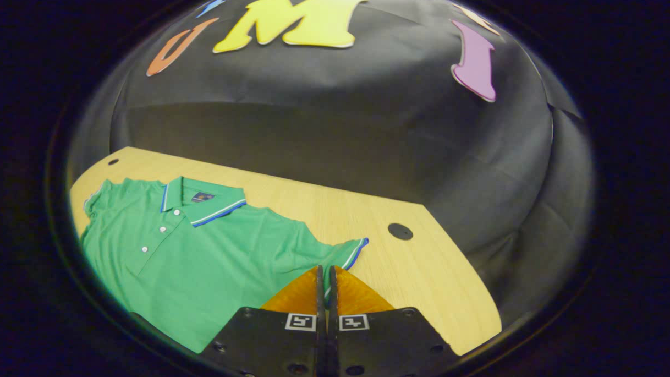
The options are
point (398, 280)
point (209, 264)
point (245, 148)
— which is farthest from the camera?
point (245, 148)

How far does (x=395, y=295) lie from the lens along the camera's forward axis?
0.579ft

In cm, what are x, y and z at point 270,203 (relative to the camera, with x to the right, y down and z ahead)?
(-11.9, 3.1, 30.9)

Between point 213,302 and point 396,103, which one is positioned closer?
point 213,302

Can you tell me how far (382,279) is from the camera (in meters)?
0.201

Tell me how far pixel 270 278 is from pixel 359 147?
313 mm

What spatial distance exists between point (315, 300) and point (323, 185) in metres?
0.351

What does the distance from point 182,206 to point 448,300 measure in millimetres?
448

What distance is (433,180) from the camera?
402 mm

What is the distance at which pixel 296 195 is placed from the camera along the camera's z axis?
360 millimetres

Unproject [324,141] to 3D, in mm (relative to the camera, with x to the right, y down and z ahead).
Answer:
(-22, -111, 351)

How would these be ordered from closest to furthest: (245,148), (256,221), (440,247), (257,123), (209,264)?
(209,264), (256,221), (440,247), (257,123), (245,148)

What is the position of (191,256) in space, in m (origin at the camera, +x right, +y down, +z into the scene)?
(-0.173, 0.093, 0.143)

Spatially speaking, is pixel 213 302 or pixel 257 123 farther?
pixel 257 123

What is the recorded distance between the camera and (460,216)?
406 millimetres

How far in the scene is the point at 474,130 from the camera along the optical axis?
0.300 meters

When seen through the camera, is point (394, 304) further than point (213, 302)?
Yes

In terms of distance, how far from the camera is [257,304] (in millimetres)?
124

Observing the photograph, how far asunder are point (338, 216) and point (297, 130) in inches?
8.25

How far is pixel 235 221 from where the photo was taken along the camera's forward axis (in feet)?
0.750

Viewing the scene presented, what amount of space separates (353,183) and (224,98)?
382mm

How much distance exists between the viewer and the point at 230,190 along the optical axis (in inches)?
11.60

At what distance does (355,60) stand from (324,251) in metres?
0.382
